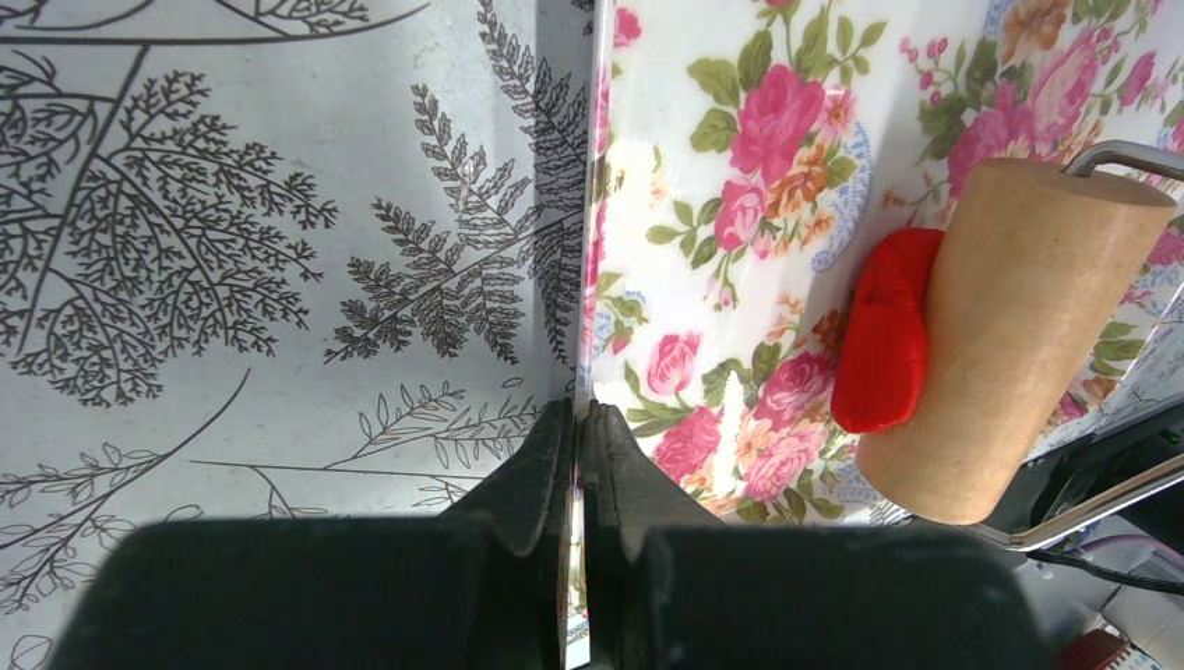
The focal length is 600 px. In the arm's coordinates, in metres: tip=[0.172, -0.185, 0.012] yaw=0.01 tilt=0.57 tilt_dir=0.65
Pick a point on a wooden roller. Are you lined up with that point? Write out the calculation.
Wooden roller: pixel (1054, 231)
Spot straight below the gripper: (578, 407)
Gap right in the image ~ 0.092 m
Gap up in the image ~ 0.048 m
Image right, in the arm's axes = (cos(yaw), sin(yaw)) = (cos(0.01), sin(0.01)) = (1.000, 0.010)
Image up, in the arm's axes = (-sin(yaw), cos(yaw)) = (-0.010, 1.000)
Move = gap right * image right + gap up * image up = 0.092 * (1.000, 0.010) + 0.048 * (-0.010, 1.000) = (0.092, 0.049) m
New position = tip + move = (0.172, -0.185) + (0.092, 0.049) = (0.264, -0.136) m
Length of the move = sqrt(0.092**2 + 0.049**2) = 0.104 m
Lined up (within 0.02 m)? 0.104 >= 0.02, so no
